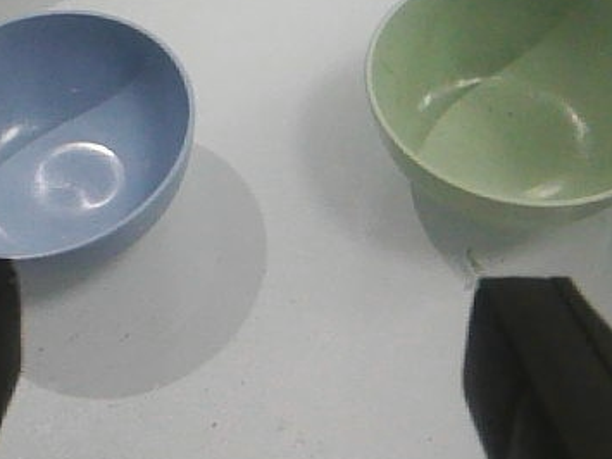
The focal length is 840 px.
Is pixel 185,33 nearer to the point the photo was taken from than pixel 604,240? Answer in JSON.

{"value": false}

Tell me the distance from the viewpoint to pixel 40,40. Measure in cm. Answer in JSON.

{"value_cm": 40.0}

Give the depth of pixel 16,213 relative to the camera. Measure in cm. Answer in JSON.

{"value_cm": 40.1}

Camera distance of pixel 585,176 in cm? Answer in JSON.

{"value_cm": 39.6}

